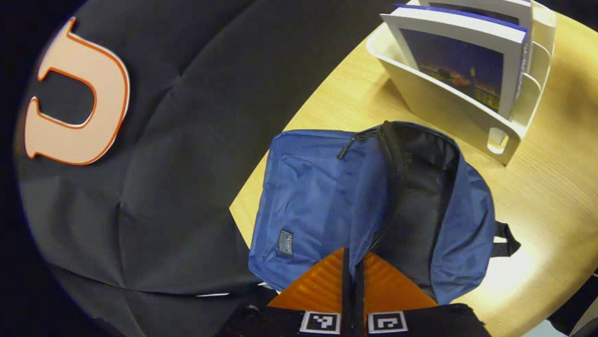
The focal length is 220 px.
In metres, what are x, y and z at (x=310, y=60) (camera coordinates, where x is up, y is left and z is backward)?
(0.282, -0.014, -0.454)

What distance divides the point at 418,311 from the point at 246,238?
57.3cm

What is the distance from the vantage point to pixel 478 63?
0.463ft

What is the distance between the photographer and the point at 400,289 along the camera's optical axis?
0.083 metres

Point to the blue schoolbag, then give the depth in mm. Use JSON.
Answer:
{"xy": [318, 200], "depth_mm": 344}

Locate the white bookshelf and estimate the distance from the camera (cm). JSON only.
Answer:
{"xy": [449, 107], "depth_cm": 23.2}

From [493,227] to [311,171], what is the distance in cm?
30.4

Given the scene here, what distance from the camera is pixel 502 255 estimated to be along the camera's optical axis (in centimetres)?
19.6

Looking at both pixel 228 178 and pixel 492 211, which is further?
pixel 228 178

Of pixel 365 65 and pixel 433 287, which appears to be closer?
pixel 433 287

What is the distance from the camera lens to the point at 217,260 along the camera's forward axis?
61.9cm

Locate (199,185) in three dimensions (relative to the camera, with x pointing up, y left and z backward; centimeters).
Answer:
(-4.9, 25.5, -51.7)

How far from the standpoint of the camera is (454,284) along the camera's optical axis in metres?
0.211

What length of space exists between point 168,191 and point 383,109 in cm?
53.3

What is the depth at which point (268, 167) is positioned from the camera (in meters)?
0.413

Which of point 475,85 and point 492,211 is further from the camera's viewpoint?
point 492,211

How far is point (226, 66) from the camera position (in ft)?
1.182

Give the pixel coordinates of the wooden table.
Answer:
(567, 187)

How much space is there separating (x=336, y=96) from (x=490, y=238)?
0.466m

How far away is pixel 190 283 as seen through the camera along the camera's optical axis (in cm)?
55.2
